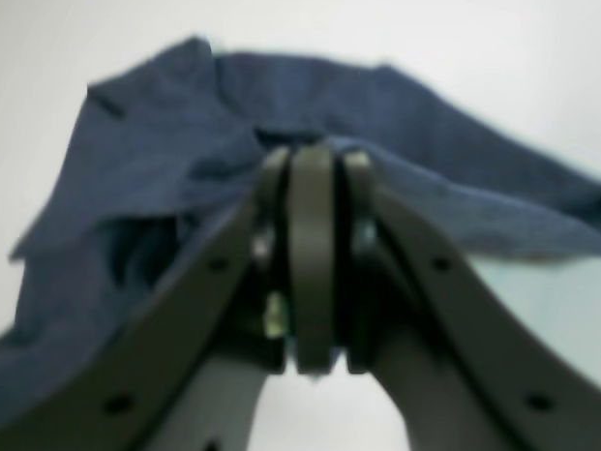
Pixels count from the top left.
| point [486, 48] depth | 34.7 cm |
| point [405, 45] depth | 36.9 cm |
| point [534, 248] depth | 27.7 cm |
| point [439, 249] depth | 8.7 cm |
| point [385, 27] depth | 38.2 cm |
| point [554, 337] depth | 26.8 cm |
